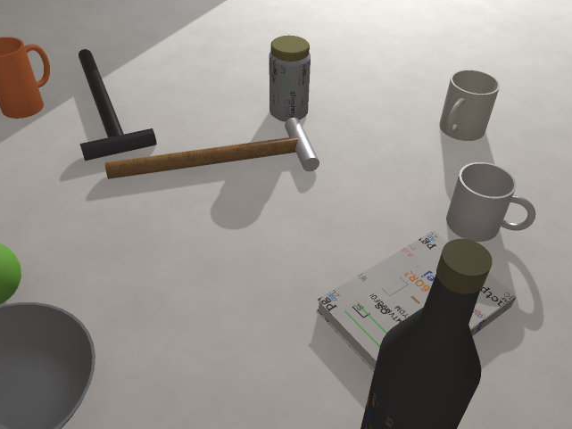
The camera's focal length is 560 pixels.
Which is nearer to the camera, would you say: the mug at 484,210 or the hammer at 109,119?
the mug
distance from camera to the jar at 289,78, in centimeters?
89.5 cm
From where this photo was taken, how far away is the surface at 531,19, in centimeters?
128.5 cm
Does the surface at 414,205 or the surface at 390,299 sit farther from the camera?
the surface at 414,205
